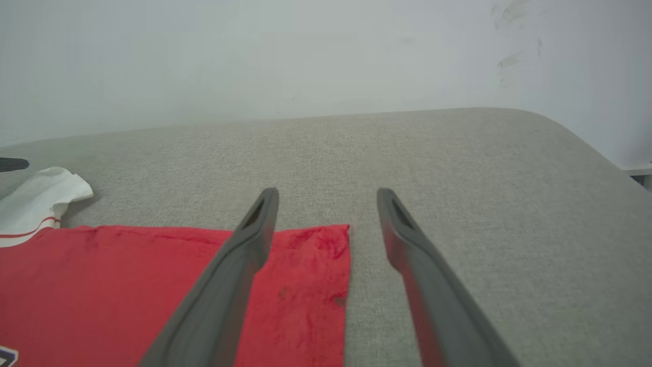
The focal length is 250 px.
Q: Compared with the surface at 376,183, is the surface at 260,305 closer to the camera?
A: Yes.
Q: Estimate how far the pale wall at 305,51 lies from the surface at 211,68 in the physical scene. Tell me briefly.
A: roughly 7.7 inches
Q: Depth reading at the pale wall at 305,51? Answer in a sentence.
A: It's roughly 19.0 inches from the lens.
